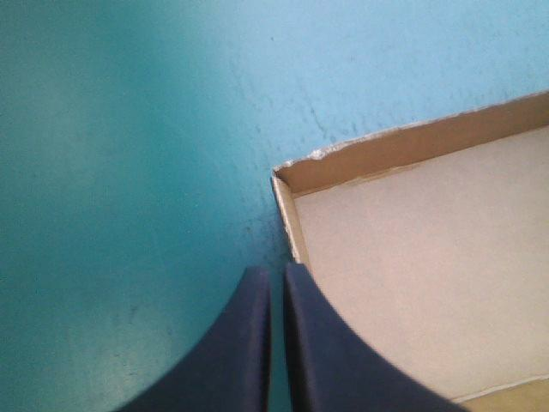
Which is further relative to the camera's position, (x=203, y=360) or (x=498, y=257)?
(x=498, y=257)

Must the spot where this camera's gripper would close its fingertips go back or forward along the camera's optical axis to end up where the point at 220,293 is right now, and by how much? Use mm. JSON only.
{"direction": "forward", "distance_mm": 183}

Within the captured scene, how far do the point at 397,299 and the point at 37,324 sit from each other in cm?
25.4

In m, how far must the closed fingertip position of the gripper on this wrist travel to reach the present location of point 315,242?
0.185

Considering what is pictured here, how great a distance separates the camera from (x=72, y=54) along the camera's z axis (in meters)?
0.332

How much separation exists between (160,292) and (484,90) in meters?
0.280

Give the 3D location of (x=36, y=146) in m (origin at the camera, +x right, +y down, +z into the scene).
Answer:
(-0.175, -0.029, 0.320)

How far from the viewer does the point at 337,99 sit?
1.053 ft

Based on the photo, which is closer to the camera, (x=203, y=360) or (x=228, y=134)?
(x=203, y=360)

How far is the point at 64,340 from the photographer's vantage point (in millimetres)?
301

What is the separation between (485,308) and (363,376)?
26.6 centimetres

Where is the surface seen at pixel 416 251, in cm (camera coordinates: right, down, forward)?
(10.2, 4.7, 29.8)

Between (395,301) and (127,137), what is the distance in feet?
0.748

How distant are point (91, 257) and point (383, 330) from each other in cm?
21.3

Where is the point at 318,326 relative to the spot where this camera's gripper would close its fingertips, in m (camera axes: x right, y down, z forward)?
(0.008, -0.004, -0.037)

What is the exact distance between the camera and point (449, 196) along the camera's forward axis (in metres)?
0.304

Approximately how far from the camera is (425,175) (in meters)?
0.307

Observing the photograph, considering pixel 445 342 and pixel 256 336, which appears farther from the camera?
pixel 445 342

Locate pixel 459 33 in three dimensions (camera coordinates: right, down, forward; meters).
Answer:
(0.144, -0.116, 0.328)

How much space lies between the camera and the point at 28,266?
0.309 m

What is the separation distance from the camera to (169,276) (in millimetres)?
306

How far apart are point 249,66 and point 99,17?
0.125m

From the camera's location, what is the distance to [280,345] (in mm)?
294

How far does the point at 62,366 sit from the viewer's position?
0.981ft

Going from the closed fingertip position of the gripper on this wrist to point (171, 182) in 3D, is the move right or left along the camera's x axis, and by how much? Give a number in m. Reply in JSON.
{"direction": "left", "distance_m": 0.075}
